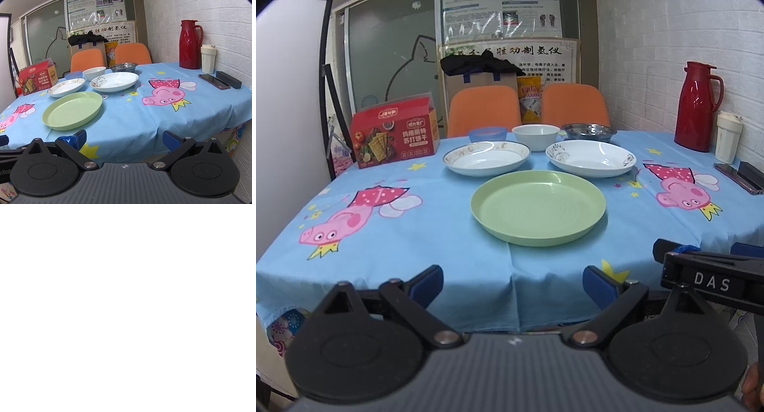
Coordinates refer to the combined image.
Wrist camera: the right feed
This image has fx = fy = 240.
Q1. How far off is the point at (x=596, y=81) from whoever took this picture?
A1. 143.7 cm.

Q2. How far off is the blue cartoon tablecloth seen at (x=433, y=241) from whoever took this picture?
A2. 27.1 cm.

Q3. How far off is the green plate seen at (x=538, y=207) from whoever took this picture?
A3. 32.8 cm.

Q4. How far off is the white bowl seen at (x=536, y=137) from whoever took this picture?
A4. 50.4 cm.

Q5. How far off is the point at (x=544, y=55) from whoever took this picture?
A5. 132.6 cm.

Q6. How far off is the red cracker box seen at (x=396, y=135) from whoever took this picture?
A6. 52.0 cm.

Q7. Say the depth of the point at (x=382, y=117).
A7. 49.9 cm.

